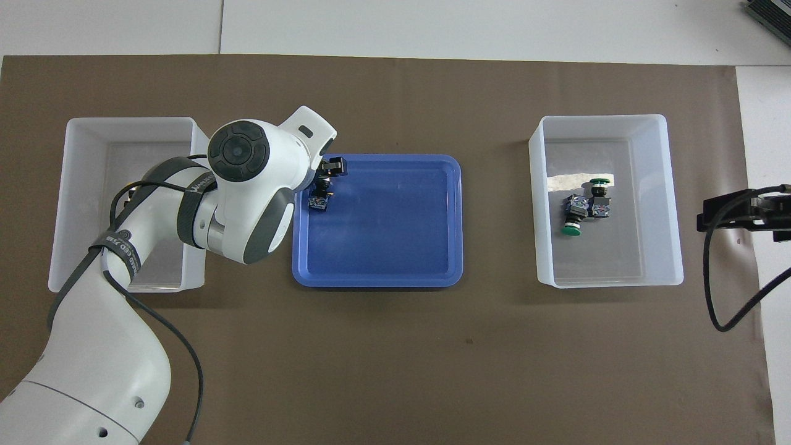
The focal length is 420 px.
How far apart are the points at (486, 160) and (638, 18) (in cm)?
49.0
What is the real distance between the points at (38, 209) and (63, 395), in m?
0.734
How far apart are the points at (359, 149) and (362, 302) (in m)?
0.318
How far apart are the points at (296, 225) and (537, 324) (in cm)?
52.5
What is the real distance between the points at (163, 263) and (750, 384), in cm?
120.6
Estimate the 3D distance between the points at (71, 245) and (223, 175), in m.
0.551
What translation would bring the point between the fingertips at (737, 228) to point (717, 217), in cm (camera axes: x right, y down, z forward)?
-7.3, -1.3, -6.3
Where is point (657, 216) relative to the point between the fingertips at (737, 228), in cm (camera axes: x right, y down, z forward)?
11.5, -2.0, 34.4
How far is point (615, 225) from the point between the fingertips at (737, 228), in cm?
37.8
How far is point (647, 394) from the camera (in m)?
0.845
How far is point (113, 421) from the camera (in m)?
0.359
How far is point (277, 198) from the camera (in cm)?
52.3
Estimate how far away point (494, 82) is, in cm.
92.7
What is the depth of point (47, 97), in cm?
92.2
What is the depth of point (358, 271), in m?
0.861
